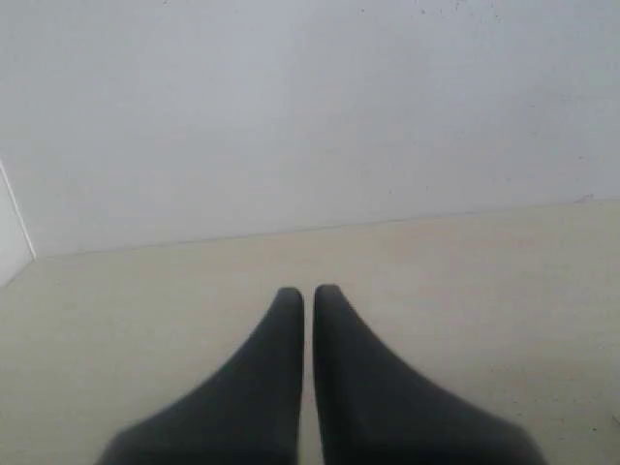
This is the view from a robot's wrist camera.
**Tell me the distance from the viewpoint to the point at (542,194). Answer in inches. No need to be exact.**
27 inches

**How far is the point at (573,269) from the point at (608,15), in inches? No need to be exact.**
12 inches

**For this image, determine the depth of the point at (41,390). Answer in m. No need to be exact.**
0.43 metres

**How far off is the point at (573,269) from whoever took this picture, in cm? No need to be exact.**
53 centimetres

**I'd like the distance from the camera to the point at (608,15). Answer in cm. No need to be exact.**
57 centimetres

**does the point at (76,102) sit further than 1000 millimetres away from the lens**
no

